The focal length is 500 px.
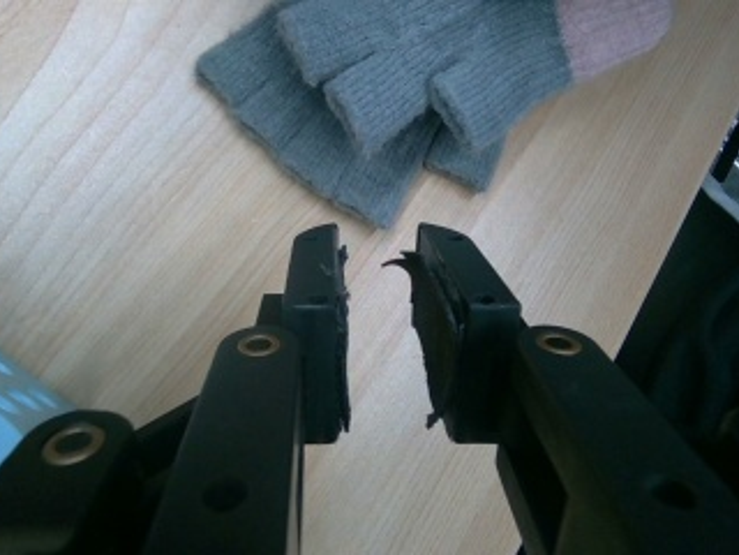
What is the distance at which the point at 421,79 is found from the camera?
17.9cm

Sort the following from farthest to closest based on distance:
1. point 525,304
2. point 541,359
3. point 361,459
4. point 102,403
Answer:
1. point 525,304
2. point 361,459
3. point 102,403
4. point 541,359

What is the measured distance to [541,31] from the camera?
20.0 cm

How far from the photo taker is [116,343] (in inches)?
6.35

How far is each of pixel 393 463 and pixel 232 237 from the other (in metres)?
0.101

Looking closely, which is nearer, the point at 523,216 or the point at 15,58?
the point at 15,58

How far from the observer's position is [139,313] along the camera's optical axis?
0.165m

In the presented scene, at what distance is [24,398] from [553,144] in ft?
0.714

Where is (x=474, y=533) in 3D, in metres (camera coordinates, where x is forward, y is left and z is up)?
(0.188, -0.039, -0.095)

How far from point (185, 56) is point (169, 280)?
0.279 ft

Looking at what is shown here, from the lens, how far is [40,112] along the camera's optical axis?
0.166 m

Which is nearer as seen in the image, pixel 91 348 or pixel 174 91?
pixel 91 348

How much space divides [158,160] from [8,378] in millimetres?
86

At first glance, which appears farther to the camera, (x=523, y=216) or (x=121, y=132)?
(x=523, y=216)

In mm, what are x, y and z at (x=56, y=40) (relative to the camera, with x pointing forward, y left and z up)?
(171, 111, 84)

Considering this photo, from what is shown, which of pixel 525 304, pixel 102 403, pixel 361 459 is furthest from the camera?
pixel 525 304

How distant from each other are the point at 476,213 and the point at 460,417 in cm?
13.6

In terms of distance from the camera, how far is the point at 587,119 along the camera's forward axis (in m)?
0.235

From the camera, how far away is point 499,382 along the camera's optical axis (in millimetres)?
84

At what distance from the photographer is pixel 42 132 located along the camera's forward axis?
0.165 m

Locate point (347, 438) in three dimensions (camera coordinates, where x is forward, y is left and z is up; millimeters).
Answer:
(179, 8, -57)

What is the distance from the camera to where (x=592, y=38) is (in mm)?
203

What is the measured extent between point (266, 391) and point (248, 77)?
0.151 m
